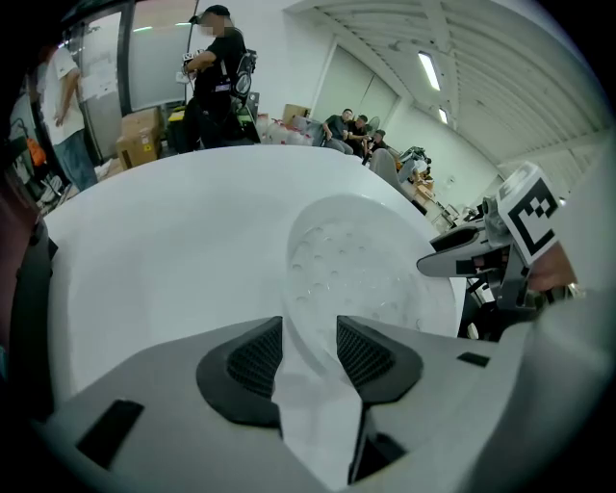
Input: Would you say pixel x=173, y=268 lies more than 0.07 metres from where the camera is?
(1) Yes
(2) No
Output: (1) Yes
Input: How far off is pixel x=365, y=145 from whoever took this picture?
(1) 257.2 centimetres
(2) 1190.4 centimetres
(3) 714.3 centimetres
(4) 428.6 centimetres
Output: (1) 257.2 centimetres
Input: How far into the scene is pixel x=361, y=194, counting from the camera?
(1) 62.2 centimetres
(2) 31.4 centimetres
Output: (2) 31.4 centimetres
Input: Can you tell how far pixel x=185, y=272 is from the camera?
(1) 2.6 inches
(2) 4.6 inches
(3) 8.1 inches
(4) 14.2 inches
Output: (2) 4.6 inches
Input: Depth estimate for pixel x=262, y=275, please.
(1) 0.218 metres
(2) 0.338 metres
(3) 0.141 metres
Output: (3) 0.141 metres
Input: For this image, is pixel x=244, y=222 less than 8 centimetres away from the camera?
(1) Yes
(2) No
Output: (2) No
